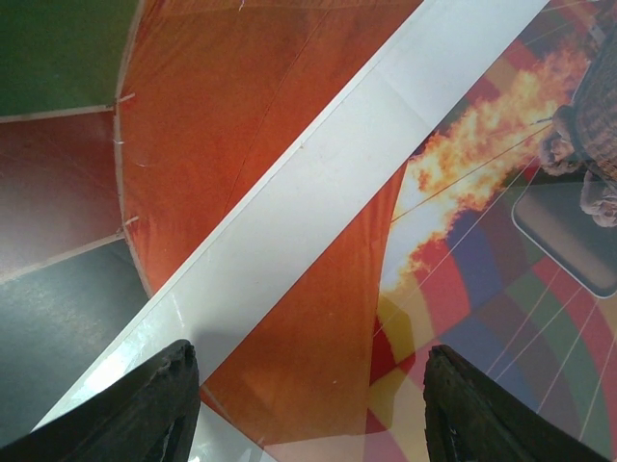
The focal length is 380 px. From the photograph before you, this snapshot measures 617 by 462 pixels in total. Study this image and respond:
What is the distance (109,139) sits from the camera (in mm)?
91

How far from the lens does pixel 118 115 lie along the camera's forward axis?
91mm

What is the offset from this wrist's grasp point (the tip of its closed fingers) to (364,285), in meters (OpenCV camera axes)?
(0.014, -0.017, 0.006)

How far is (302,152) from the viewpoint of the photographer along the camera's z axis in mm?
97

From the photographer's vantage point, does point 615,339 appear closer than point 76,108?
No

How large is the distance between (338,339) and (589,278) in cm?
7.6

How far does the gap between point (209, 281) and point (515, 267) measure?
0.277ft

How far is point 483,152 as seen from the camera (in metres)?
0.103

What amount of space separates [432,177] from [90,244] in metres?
0.090

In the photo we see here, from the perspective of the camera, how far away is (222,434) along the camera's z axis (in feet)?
0.326

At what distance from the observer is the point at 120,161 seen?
9.2 centimetres

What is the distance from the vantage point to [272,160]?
0.097 metres

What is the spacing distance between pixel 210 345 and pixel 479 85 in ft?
0.328

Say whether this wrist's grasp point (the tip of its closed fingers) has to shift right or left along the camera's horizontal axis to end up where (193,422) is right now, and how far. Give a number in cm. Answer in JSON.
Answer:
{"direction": "left", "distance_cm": 3.1}

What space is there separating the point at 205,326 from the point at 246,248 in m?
0.023

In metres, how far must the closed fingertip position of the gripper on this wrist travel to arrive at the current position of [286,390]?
0.014

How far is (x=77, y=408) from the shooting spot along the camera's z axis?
0.200 ft

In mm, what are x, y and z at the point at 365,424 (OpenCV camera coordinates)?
(16, 54, 104)

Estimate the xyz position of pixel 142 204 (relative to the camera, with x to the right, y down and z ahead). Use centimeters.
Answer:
(-4.1, -0.6, 9.3)

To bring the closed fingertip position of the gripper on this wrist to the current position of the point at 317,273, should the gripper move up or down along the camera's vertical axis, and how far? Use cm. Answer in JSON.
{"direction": "up", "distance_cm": 2.1}

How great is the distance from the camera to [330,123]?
3.85 inches

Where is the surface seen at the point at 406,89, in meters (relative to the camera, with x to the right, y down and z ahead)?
(0.026, -0.037, 0.100)

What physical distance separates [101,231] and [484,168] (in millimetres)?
102
